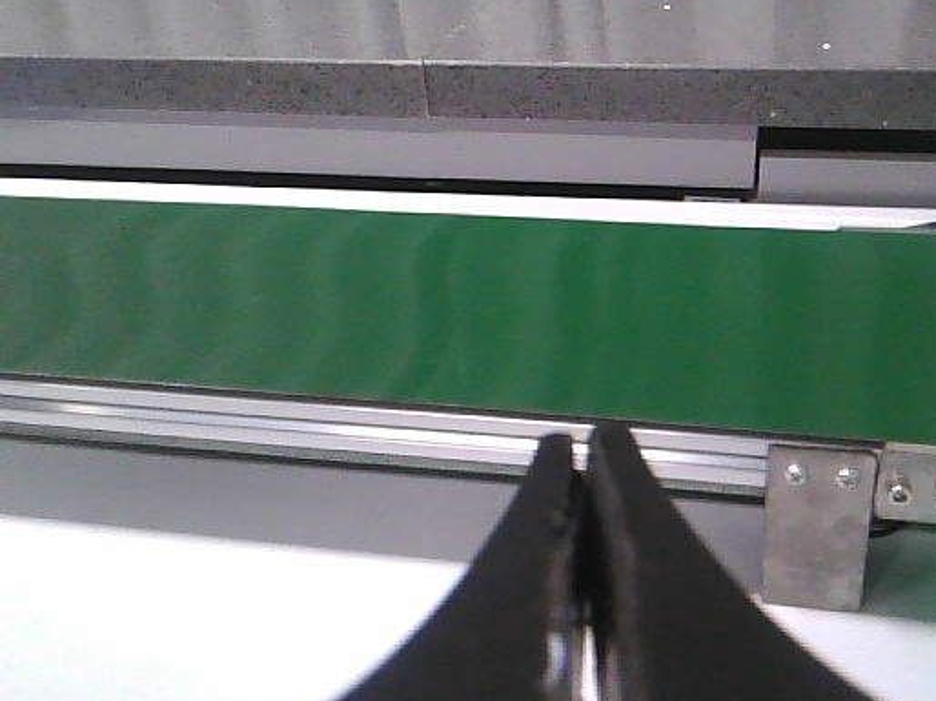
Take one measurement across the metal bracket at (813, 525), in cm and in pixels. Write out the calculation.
Actual size ≈ 3.3 cm
Endpoints: (765, 522), (867, 530)
Apparent size = sqrt((867 - 765)^2 + (530 - 522)^2) = 102 px
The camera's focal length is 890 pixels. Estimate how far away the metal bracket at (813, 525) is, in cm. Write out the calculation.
Distance from the camera = focal length * actual size / apparent size = 890 * 3.3 / 102 = 28.8 cm
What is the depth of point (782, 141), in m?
0.623
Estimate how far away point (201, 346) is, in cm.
34.7
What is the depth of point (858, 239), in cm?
41.0
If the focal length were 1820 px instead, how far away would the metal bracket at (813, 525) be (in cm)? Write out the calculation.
Distance from the camera = focal length * actual size / apparent size = 1820 * 3.3 / 102 = 58.9 cm
